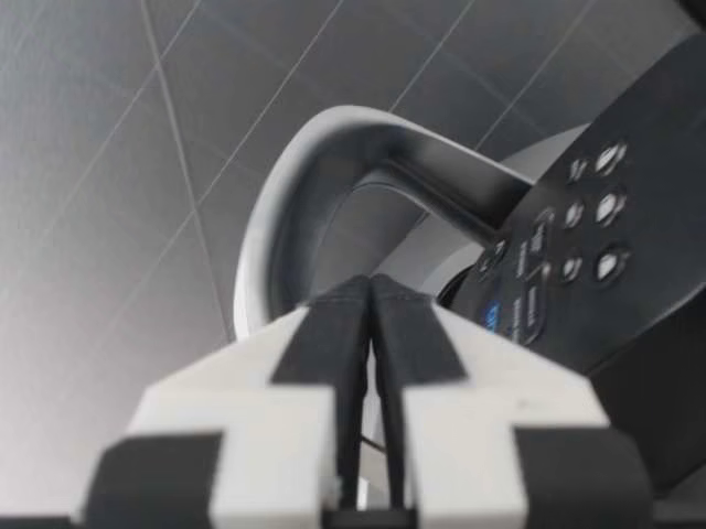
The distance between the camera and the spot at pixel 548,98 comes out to fourteen inches.
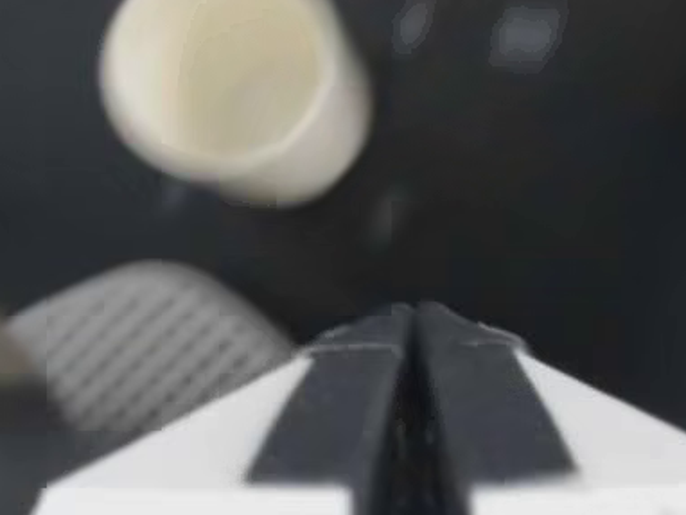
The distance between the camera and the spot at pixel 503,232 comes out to seventeen inches.
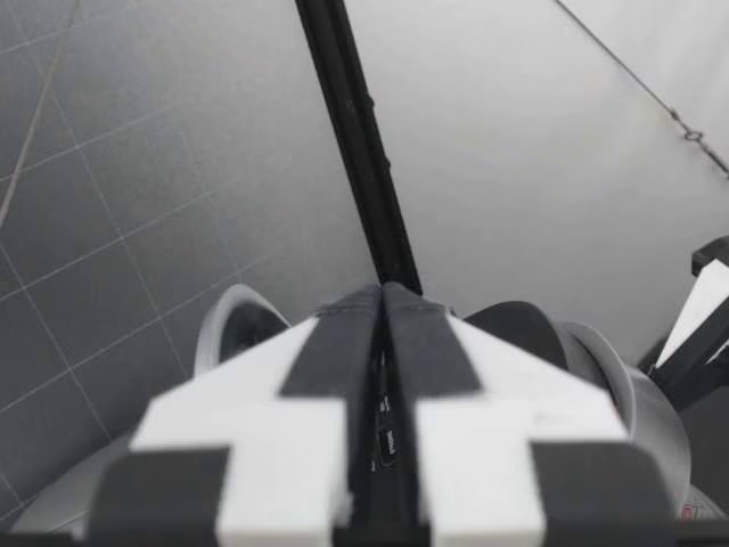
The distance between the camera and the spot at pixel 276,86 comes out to sixteen inches.
